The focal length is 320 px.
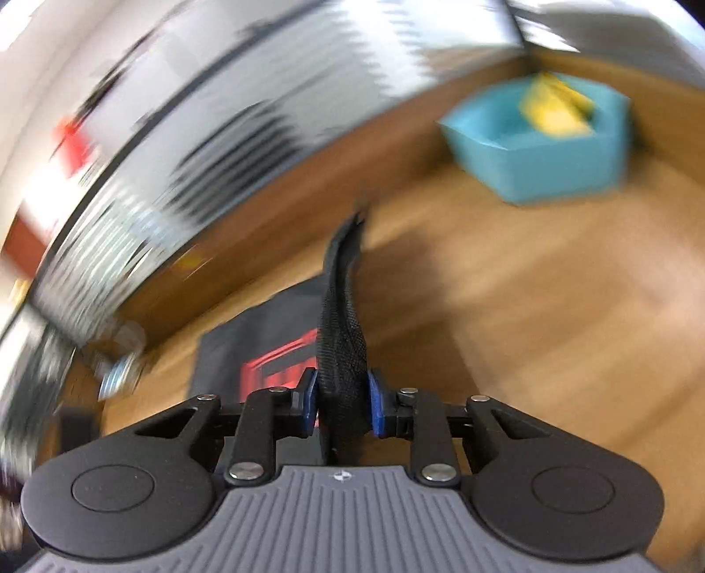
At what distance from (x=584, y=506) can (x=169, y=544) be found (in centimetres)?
7.1

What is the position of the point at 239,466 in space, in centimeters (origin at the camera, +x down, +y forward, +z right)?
(3.0, 5.8, -1.9)

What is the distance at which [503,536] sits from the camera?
4.0cm

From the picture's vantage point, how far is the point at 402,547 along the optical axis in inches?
1.58

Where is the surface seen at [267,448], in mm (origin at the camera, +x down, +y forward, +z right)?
(29, 65, -15)

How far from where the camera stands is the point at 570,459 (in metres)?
0.05

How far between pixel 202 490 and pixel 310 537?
21mm

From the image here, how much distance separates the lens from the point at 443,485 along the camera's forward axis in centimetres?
5.4

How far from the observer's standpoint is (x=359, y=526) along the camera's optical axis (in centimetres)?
4.4

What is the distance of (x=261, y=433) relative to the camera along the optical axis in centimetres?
7.1

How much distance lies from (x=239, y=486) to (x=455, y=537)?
0.124 ft

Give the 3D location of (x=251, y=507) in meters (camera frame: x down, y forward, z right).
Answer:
(0.032, 0.047, -0.014)

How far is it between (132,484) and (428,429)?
65 millimetres

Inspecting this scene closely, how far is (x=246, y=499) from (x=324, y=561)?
18 millimetres

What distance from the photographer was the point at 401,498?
0.165 feet

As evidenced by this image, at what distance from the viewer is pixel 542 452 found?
0.06 meters

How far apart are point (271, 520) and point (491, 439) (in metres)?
0.05

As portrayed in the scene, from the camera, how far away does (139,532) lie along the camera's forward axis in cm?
3.7
